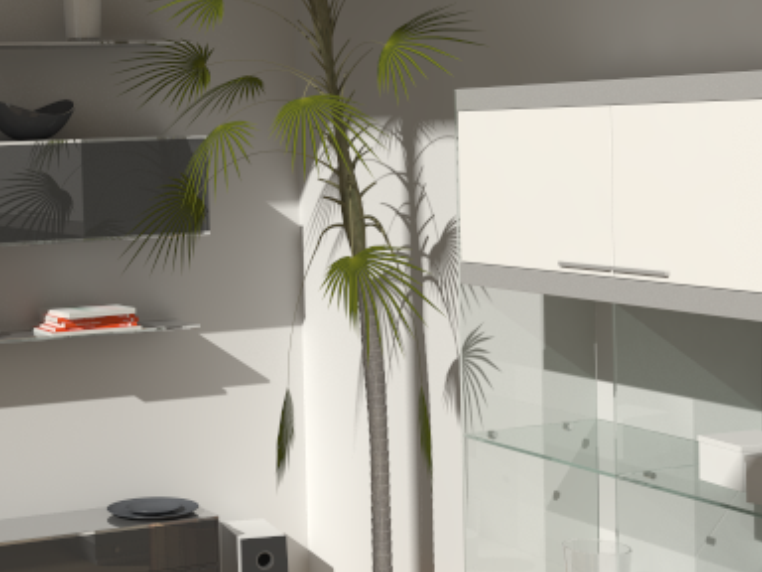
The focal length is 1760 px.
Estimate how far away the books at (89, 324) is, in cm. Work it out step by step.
Edges: (39, 325), (140, 324)
Physical span ≈ 31.7 cm
Span in pixels = √((140 - 39)² + (325 - 324)²) = 101 px
Distance = focal length · physical span / span in pixels = 1760 · 31.7 / 101 = 552.4 cm
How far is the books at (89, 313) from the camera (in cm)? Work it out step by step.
Edges: (45, 314), (135, 314)
Physical span ≈ 28.5 cm
Span in pixels = 135 - 45 = 90 px
Distance = focal length · physical span / span in pixels = 1760 · 28.5 / 90 = 557.3 cm
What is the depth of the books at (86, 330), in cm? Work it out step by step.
Edges: (33, 331), (139, 327)
Physical span ≈ 33.4 cm
Span in pixels = √((139 - 33)² + (331 - 327)²) = 106 px
Distance = focal length · physical span / span in pixels = 1760 · 33.4 / 106 = 554.6 cm
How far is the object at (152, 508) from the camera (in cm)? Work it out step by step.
Edges: (106, 508), (198, 508)
Physical span ≈ 29.2 cm
Span in pixels = 198 - 106 = 92 px
Distance = focal length · physical span / span in pixels = 1760 · 29.2 / 92 = 558.6 cm
